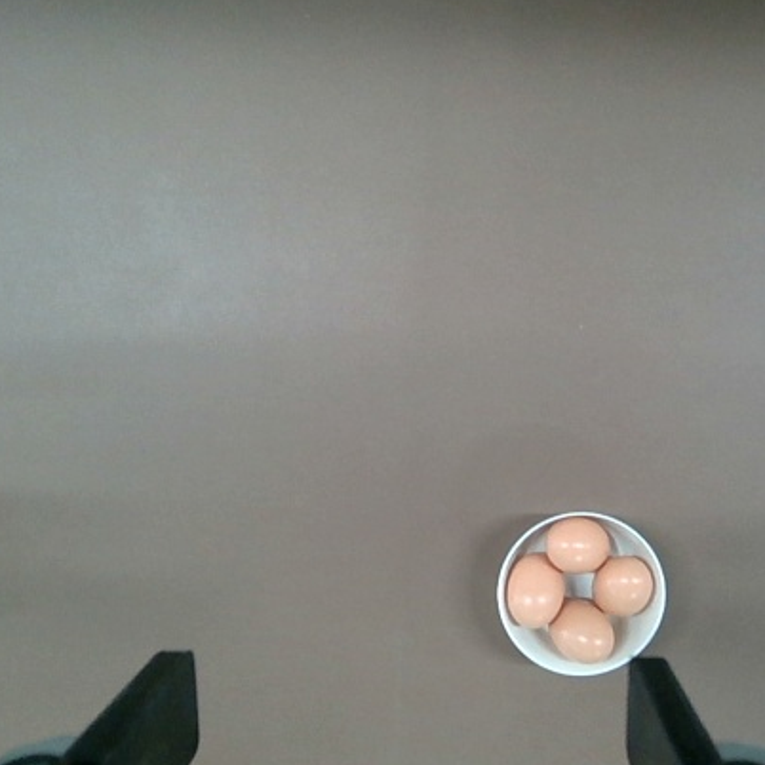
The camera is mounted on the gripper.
1. If this picture were projected onto a screen, which side would the bowl @ (634, 630) be on for the audience in front: right or left?
right
2. To make the centring error on the bowl @ (634, 630) worse, should the camera be rotated left or right?
left
3. If the image were mirrored left to right before planning, on which side, left or right, would the brown egg @ (625, 581) appear?
left
4. For someone looking through this camera's viewfinder, is the brown egg @ (625, 581) on their left or right?
right
